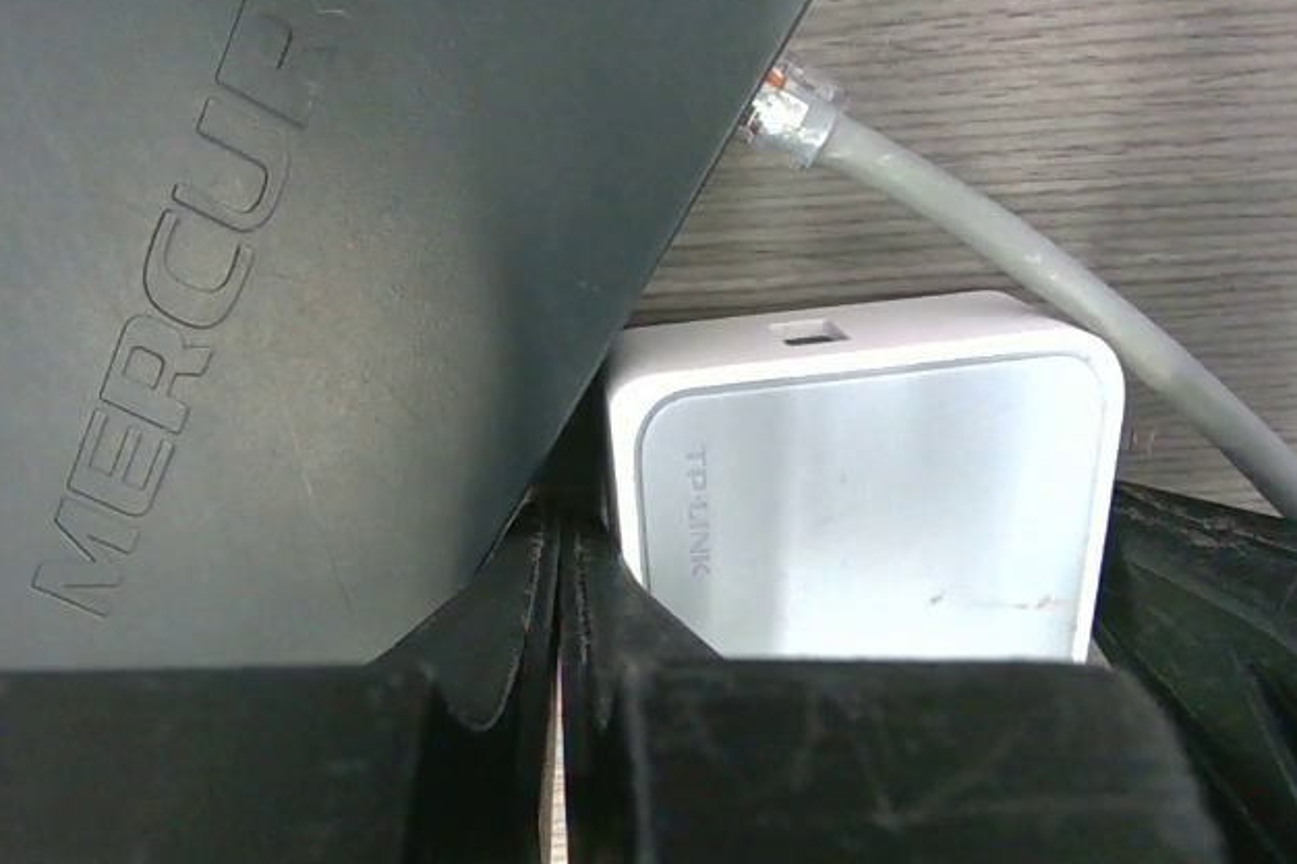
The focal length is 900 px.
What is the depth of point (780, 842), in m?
0.03
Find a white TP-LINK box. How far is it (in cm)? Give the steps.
Location: (877, 479)
Endpoints: (609, 473), (1112, 477)
Apparent size = √((1112 - 609)² + (477 - 473)²) = 503 px
Physical size ≈ 6.8 cm
Depth = focal length · physical size / apparent size = 900 · 6.8 / 503 = 12.2 cm
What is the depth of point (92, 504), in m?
0.12
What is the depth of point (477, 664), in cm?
8.1
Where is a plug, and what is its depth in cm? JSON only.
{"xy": [784, 110], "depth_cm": 11.7}
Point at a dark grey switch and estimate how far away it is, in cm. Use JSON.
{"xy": [173, 231], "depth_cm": 10.8}
